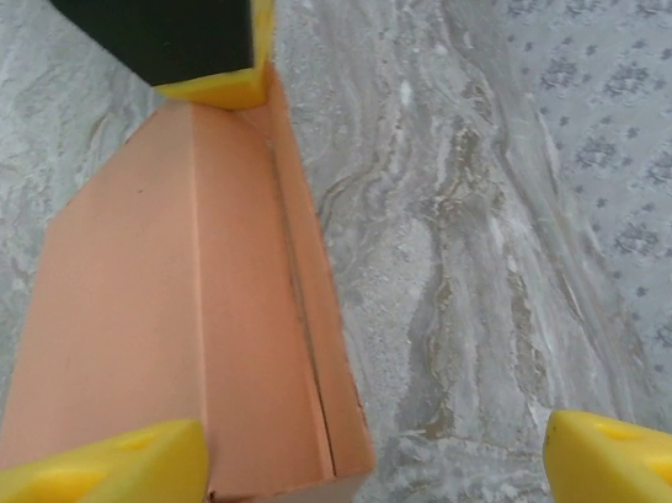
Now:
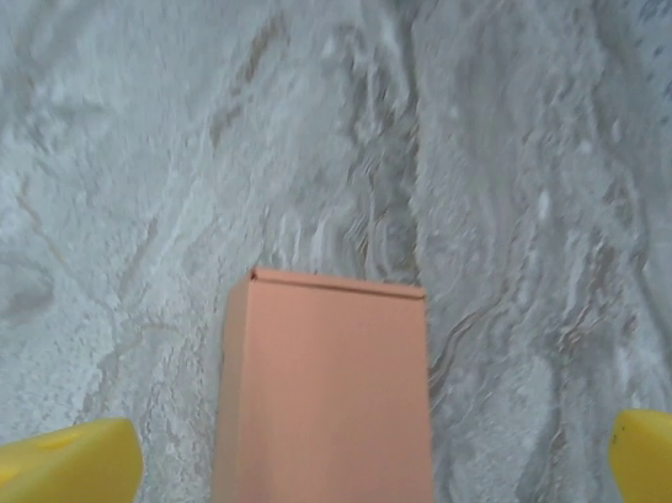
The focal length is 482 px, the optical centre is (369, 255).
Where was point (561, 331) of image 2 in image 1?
[435, 199]
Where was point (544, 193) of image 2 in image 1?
[405, 83]
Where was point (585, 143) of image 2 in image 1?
[439, 46]
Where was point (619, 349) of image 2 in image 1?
[492, 219]
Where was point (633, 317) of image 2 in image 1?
[501, 193]
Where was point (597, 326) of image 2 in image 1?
[469, 198]
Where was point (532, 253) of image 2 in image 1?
[399, 132]
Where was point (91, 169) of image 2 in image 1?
out of view
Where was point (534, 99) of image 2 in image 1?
[387, 3]
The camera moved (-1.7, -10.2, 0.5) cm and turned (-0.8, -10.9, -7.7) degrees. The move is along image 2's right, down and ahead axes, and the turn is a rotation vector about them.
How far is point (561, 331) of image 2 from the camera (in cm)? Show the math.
Same point in image 1: (435, 199)
Lens distortion: small
Without the rotation = (435, 199) rotated by (0.8, 10.9, 7.7) degrees = (540, 206)
Parallax in y = 206 − 331 = -125 px
Pixels from centre = 206 − 255 = -49 px
Depth = (focal length × move down − pixels from centre × move ahead) / parallax = (482 × (-10.2) − (-49) × 0.5) / (-125) = (-4916.4 − (-24.5)) / (-125) = -4891.9 / (-125) = 39.1 cm
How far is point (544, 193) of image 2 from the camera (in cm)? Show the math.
Same point in image 1: (405, 83)
Lens distortion: small
Without the rotation = (405, 83) rotated by (0.8, 10.9, 7.7) degrees = (524, 82)
Parallax in y = 82 − 193 = -111 px
Pixels from centre = 82 − 255 = -173 px
Depth = (focal length × move down − pixels from centre × move ahead) / parallax = (482 × (-10.2) − (-173) × 0.5) / (-111) = (-4916.4 − (-86.5)) / (-111) = -4829.9 / (-111) = 43.5 cm
